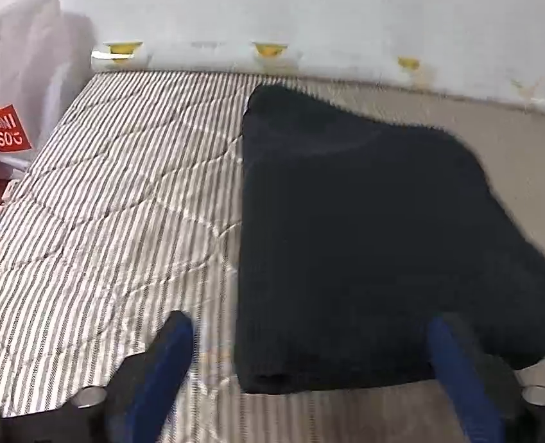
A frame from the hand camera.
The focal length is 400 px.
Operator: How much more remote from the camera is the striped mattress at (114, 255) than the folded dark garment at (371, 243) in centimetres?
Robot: 5.5 cm
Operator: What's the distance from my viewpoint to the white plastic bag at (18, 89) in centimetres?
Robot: 51.1 cm
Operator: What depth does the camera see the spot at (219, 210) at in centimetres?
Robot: 37.9 cm
